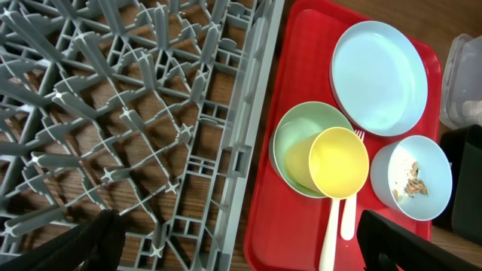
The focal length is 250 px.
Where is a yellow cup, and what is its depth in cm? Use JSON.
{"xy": [327, 165], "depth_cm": 32.0}
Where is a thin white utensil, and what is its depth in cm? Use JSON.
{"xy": [347, 230], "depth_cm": 34.5}
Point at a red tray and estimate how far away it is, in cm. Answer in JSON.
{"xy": [288, 215], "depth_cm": 33.2}
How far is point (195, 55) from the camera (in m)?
0.315
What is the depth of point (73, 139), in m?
0.272
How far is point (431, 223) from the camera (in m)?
0.381
